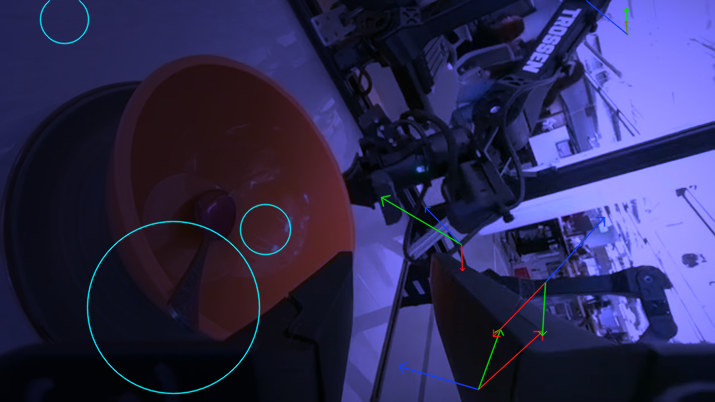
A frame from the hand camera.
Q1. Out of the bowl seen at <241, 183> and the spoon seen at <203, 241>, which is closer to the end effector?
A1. the spoon

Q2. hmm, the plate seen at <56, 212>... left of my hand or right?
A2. left

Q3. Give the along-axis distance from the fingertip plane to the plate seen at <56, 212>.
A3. about 12 cm

